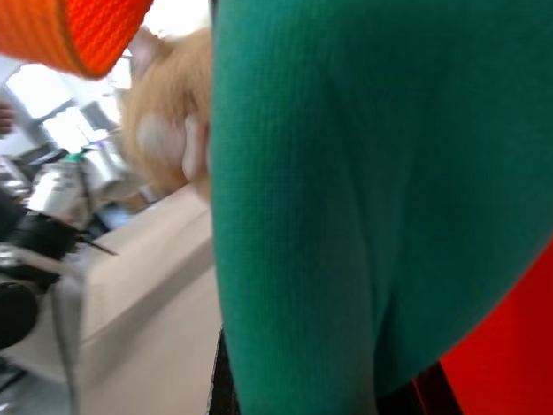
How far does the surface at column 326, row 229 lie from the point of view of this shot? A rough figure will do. ~6 cm
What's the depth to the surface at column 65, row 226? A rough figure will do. ~39 cm
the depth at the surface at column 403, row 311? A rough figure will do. ~7 cm
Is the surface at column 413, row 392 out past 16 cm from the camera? No
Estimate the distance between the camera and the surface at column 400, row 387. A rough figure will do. ~7 cm
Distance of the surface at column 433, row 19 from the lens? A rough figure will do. ~6 cm
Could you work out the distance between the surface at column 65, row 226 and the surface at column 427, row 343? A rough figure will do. ~42 cm
